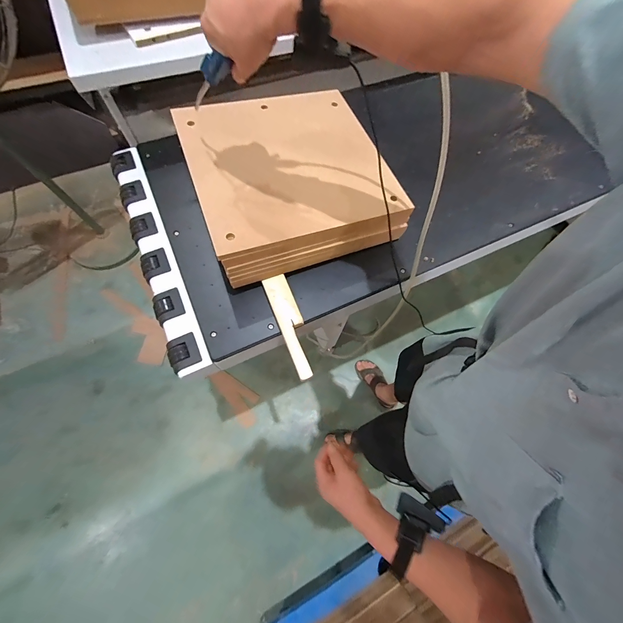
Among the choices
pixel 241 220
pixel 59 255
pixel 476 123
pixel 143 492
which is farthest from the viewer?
pixel 59 255

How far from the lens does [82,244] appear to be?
1529 mm

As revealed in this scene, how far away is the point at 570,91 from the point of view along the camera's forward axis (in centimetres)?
21.4

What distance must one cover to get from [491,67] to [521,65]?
0.028m

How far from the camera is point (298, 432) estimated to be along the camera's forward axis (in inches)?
50.88

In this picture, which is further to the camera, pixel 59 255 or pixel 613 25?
pixel 59 255

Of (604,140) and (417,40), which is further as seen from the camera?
(417,40)

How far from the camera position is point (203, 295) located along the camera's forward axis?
561 millimetres

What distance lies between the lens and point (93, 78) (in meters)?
0.563

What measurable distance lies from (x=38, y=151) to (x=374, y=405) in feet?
7.028

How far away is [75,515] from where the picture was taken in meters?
1.144

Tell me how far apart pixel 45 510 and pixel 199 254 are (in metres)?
1.351

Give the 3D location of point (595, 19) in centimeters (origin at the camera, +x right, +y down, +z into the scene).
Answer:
(18.9, -19.4, 19.0)

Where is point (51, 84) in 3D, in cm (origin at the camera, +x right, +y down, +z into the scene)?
(-133.1, -116.1, 146.2)

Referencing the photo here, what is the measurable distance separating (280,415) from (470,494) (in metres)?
1.046

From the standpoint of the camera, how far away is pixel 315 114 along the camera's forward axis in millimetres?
615

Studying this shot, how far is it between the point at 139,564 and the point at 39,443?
64.9cm

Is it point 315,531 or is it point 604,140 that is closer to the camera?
point 604,140

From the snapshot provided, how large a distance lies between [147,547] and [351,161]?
1.513 meters

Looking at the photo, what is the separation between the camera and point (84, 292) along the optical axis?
4.838ft

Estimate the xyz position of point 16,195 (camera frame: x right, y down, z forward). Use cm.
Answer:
(-163.8, -64.7, 158.8)

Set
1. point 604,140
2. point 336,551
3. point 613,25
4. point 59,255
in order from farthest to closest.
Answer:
point 59,255 → point 336,551 → point 604,140 → point 613,25

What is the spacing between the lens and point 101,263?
59.90 inches
